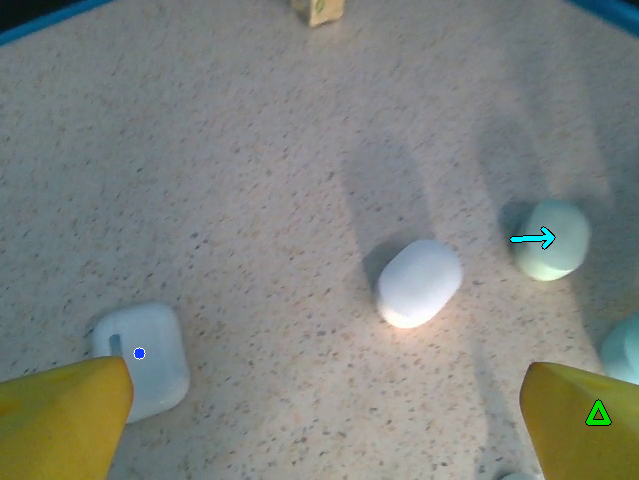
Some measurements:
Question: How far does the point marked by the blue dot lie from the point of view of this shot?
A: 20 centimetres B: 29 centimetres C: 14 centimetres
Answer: A

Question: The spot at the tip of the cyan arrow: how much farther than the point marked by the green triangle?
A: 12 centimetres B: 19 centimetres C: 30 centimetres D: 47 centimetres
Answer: B

